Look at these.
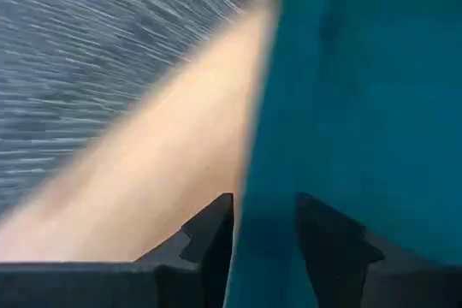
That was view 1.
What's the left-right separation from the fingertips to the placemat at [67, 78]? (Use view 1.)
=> 84 mm left
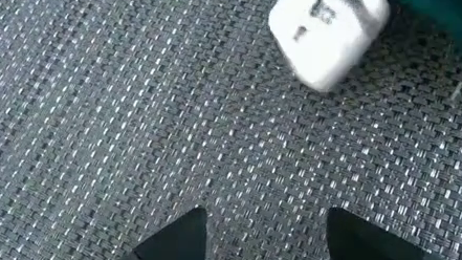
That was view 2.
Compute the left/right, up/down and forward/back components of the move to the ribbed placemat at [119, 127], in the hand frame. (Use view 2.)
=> 65 mm left, 22 mm up, 46 mm forward
